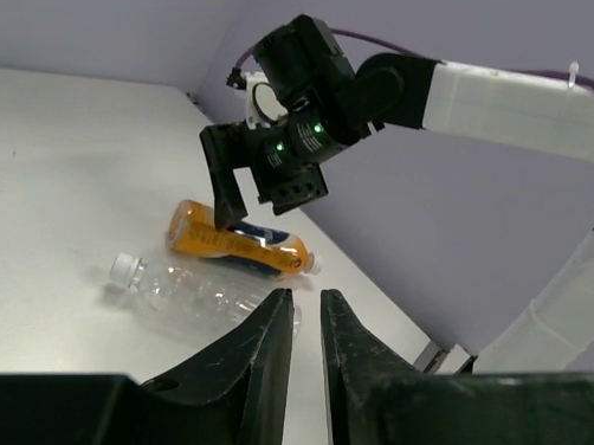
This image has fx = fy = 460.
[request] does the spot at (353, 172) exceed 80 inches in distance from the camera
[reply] no
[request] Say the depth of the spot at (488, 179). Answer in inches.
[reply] ~28.5 inches
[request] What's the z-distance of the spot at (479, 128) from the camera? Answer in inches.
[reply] ~14.6 inches
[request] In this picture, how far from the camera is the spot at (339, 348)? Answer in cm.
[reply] ~9.1 centimeters
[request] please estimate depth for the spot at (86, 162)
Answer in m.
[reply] ~0.629 meters
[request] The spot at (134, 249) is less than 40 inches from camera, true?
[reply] yes
